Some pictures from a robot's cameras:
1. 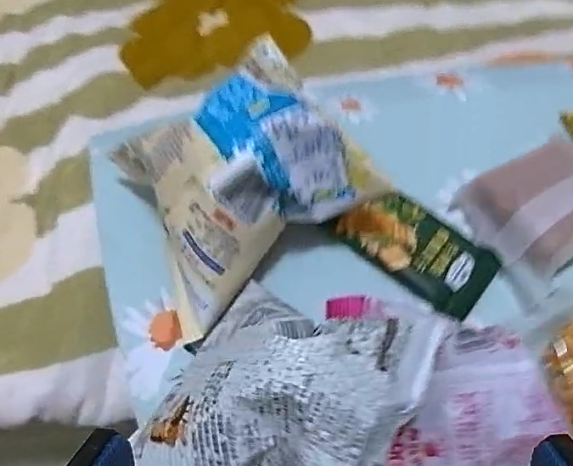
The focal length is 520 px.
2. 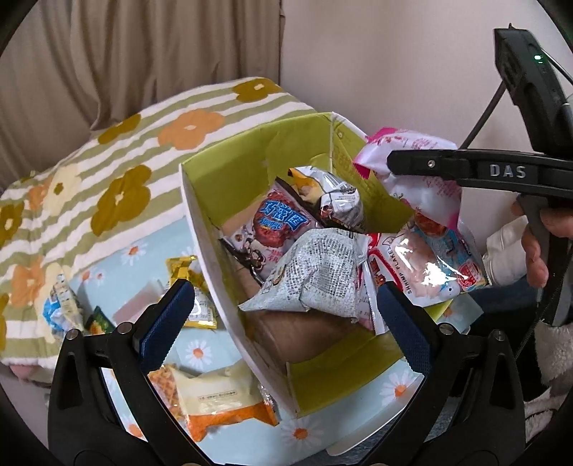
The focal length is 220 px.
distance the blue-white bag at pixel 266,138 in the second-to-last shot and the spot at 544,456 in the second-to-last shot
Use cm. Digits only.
17.7
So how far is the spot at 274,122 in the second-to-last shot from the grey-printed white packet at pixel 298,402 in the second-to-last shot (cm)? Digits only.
12.8
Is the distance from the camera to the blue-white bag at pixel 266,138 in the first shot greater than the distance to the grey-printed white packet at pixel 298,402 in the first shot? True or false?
True.
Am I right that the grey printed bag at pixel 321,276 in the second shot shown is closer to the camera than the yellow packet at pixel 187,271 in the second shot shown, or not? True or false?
True.
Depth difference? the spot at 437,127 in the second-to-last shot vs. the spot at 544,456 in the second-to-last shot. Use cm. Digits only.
26.0
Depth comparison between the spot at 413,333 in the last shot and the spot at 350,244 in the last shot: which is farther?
spot at 350,244 in the last shot
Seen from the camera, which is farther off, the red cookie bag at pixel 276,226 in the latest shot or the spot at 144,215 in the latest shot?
spot at 144,215 in the latest shot
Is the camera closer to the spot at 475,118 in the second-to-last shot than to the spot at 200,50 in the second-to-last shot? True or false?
True.
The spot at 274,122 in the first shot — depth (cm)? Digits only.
23.4
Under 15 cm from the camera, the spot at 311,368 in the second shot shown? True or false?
False.
